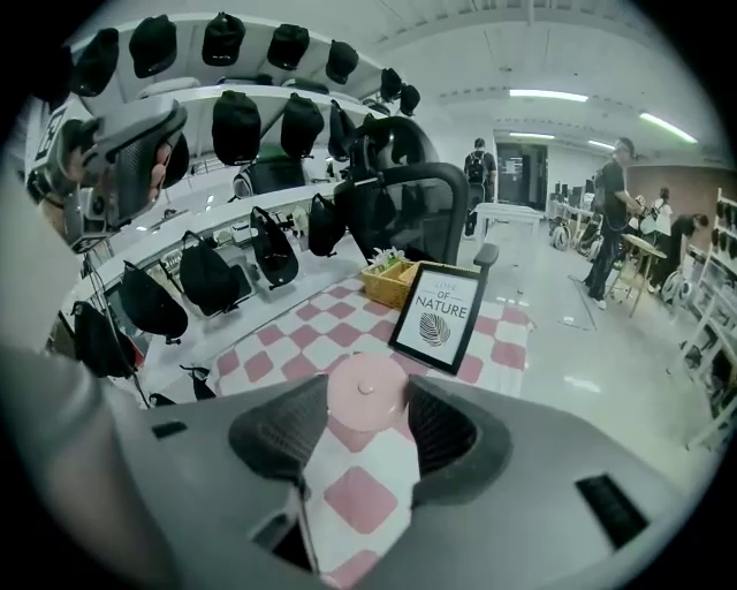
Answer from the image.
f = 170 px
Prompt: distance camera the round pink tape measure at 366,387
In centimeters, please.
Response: 10.7

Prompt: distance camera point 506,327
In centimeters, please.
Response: 34.1

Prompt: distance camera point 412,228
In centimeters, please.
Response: 51.3

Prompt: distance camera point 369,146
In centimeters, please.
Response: 38.7

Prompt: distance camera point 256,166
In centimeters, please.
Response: 54.5

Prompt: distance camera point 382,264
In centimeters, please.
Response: 52.0

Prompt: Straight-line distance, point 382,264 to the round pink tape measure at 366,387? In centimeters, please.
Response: 44.2

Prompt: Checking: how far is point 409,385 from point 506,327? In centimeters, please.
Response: 38.1

